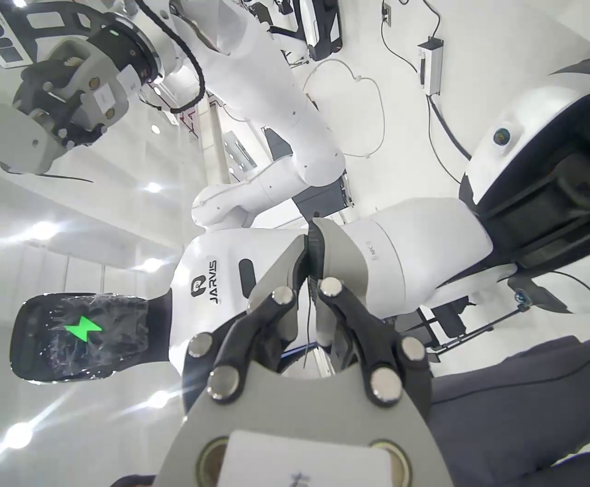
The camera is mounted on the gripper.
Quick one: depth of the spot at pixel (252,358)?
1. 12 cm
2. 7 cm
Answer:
2
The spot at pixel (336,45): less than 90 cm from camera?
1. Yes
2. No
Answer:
2
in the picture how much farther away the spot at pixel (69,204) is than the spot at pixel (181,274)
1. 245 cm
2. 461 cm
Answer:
1
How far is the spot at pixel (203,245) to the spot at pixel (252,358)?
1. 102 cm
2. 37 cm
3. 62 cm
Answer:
2
